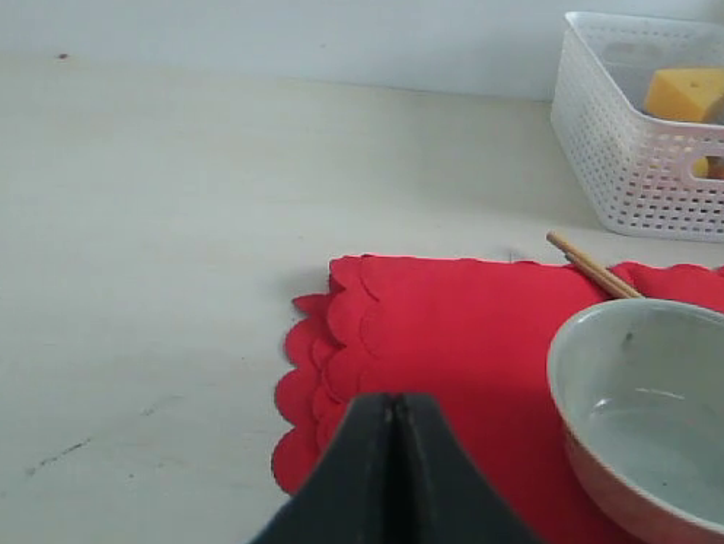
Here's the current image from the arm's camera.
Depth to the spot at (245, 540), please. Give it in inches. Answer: 11.5 in.
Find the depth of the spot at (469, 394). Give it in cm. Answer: 35.2 cm.
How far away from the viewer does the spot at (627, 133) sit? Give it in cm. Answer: 45.5 cm.
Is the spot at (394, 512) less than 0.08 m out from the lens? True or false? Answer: False.
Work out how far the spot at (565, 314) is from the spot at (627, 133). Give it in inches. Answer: 5.3 in.
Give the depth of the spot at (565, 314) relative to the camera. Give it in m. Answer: 0.406 m.
